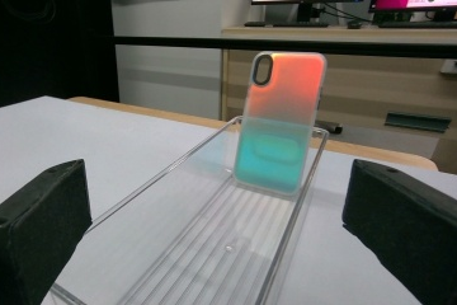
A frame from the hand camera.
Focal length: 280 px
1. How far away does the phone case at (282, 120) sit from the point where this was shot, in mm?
It's 288 mm away.
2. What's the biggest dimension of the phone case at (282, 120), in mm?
close to 147 mm
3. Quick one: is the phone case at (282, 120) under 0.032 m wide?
no
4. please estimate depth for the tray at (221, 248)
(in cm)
It's about 23.2 cm away.
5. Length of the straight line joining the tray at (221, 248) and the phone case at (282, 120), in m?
Straight line: 0.146 m.
